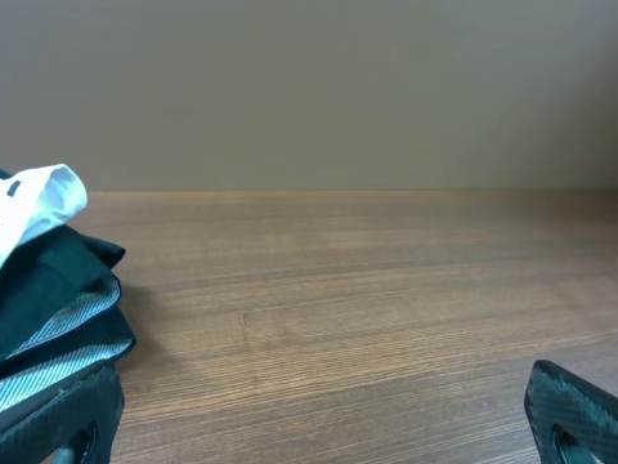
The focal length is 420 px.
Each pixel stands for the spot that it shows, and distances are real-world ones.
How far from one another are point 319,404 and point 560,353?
0.24m

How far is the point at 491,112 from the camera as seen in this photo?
0.68 metres

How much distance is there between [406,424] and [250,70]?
44.8 centimetres

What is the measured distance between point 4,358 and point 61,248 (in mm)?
75

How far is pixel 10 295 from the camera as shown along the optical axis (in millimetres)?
256

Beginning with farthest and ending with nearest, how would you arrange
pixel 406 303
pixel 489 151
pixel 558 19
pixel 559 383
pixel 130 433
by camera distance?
pixel 489 151 → pixel 558 19 → pixel 406 303 → pixel 130 433 → pixel 559 383

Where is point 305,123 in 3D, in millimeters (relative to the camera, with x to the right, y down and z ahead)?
(-4, -156, 600)

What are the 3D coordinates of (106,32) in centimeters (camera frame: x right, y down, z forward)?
(-22.8, -22.4, 47.8)

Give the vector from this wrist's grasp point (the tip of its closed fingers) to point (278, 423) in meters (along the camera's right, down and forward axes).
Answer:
(-0.024, 0.098, 0.194)

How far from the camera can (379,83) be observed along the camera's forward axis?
598 mm

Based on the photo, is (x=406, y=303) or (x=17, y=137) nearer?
(x=406, y=303)

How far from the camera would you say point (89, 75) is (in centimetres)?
49.6

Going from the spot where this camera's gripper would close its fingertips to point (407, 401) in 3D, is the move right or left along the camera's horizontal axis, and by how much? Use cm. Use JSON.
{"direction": "right", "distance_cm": 7.3}

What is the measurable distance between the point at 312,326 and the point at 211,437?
135 mm

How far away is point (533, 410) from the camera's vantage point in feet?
0.30

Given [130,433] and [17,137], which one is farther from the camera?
[17,137]

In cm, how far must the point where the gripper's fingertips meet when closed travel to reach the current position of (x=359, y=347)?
28.0

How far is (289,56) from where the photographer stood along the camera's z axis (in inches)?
21.42

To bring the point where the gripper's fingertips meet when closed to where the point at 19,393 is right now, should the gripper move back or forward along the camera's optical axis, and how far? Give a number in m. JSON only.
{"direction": "forward", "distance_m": 0.147}

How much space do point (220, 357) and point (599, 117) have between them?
2.624 feet

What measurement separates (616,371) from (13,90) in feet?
2.27

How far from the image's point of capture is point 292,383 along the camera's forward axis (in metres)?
0.32

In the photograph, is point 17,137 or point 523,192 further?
point 523,192

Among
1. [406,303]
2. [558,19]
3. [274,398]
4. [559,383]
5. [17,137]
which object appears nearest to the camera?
[559,383]

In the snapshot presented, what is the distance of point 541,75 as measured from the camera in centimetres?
66.6

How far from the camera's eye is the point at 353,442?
28.2 centimetres

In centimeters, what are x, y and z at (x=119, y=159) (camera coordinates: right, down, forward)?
(-24.7, -9.5, 55.5)
